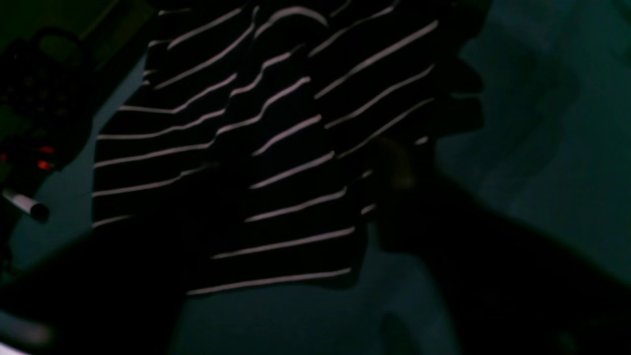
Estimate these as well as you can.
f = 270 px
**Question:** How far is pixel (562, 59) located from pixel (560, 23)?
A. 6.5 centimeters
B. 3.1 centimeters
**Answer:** B.

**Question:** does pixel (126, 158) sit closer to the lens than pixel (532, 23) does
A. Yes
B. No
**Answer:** B.

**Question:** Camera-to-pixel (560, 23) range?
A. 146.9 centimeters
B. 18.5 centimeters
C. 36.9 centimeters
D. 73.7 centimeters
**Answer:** B.

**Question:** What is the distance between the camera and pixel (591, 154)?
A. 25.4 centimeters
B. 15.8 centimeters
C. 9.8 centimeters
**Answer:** B.

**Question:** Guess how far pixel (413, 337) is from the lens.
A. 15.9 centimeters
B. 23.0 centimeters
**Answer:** A.

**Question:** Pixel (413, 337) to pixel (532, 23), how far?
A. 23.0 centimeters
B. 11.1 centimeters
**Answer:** A.

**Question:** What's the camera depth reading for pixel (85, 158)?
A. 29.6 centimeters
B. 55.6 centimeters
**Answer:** A.

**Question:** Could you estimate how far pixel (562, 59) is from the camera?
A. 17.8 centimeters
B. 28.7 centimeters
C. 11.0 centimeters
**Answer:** A.

